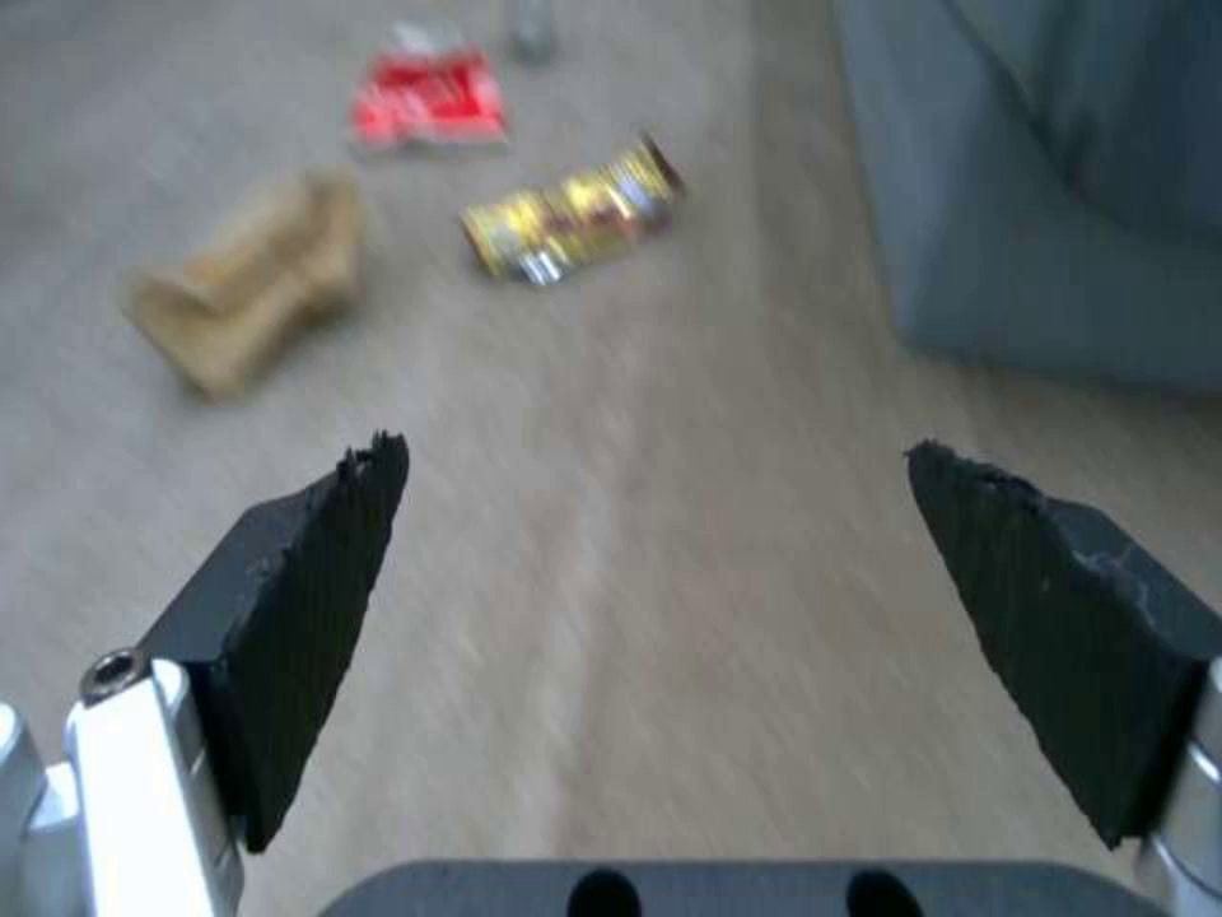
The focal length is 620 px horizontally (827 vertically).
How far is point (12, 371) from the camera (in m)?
0.480
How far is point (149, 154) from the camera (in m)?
0.667
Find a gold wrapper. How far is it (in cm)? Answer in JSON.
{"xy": [536, 233], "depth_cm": 56.3}
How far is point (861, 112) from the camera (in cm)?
66.6
